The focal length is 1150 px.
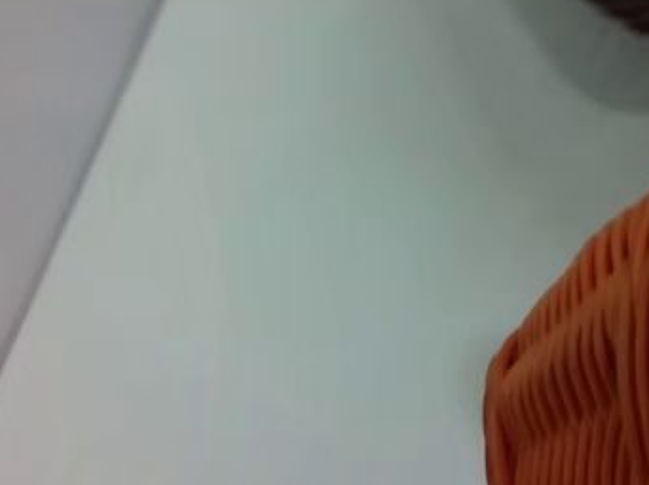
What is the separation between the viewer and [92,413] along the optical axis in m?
0.49

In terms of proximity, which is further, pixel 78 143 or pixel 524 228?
pixel 78 143

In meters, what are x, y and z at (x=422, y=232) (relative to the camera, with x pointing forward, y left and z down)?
(0.441, -0.037, -0.004)

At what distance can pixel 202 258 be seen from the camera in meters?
0.49

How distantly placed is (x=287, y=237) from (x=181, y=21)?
12.7cm

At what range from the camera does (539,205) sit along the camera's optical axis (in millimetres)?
421

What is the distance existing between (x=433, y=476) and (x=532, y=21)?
0.577 ft

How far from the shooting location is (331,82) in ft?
1.58

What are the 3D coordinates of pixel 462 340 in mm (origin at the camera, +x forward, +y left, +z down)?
(422, -50, 36)

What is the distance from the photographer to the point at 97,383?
0.49 m

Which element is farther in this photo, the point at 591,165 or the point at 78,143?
the point at 78,143

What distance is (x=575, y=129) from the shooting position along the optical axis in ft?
1.38

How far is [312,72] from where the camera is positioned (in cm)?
48.7

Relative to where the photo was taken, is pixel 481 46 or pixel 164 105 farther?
pixel 164 105

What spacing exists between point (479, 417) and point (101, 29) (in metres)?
0.24

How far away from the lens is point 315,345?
44.9 cm

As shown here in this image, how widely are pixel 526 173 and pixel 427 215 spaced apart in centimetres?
4.1

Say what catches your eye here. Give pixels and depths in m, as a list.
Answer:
- table (304, 262): 0.462 m
